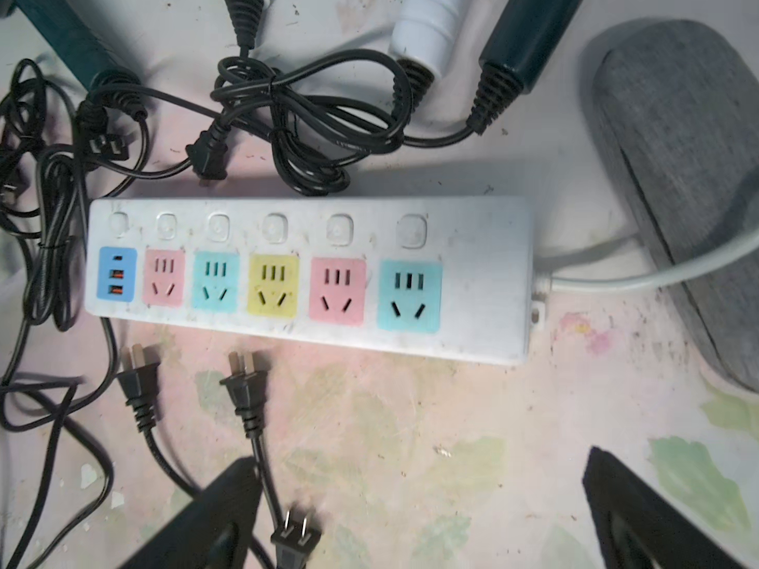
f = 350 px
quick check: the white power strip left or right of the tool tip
left
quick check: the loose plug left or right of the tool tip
left
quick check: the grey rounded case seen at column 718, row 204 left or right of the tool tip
right
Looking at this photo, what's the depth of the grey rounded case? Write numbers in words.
fourteen centimetres
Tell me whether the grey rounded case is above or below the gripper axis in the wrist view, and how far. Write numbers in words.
five centimetres up
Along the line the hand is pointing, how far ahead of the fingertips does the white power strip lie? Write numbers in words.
eleven centimetres
